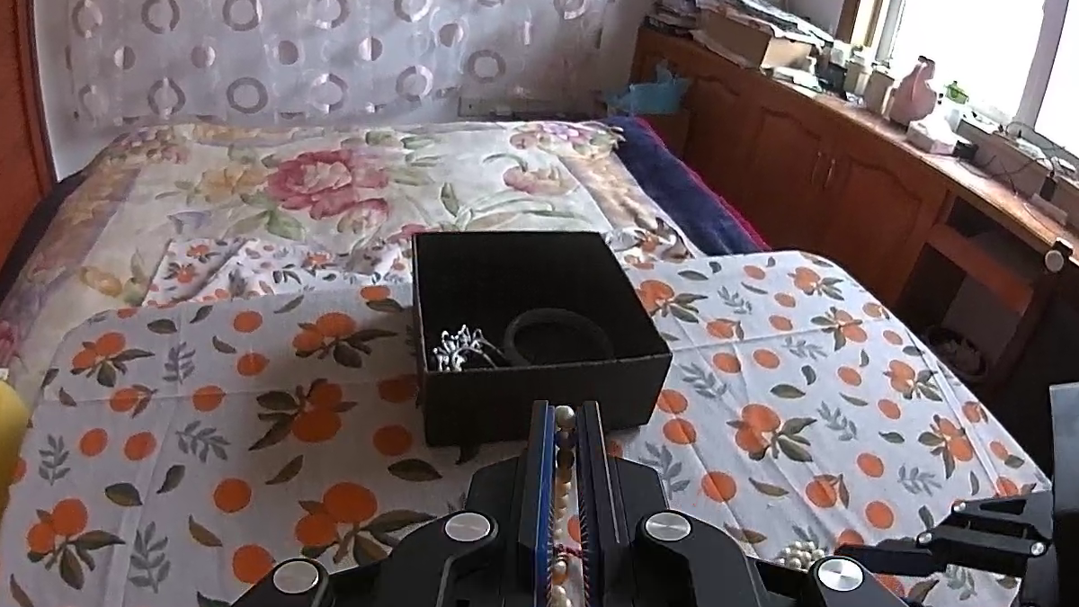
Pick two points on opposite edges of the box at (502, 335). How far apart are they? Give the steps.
Physical size ≈ 14.1 cm
Edge pixels: (417, 341), (653, 326)
Apparent size = √((653 - 417)² + (341 - 326)²) = 236 px
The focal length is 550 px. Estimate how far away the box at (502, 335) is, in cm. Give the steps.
Depth = focal length · physical size / apparent size = 550 · 14.1 / 236 = 32.9 cm
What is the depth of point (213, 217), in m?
0.891
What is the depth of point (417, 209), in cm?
103.8
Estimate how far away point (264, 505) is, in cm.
22.6
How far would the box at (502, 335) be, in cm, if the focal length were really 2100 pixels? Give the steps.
Depth = focal length · physical size / apparent size = 2100 · 14.1 / 236 = 125.5 cm
